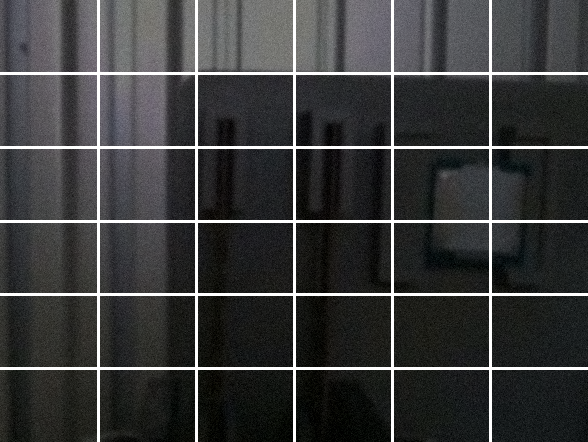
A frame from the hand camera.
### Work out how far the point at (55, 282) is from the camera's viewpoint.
9.2 inches.

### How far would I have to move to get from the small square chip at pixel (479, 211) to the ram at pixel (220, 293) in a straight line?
3.8 inches.

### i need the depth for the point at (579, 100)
9.8 inches.

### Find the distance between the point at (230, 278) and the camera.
9.3 inches.

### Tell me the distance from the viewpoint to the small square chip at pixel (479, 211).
9.2 inches.

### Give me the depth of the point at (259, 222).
9.2 inches.

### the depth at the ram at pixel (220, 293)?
9.2 inches.

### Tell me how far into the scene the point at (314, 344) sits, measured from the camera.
9.5 inches.

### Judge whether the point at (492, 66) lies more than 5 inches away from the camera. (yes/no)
Yes.

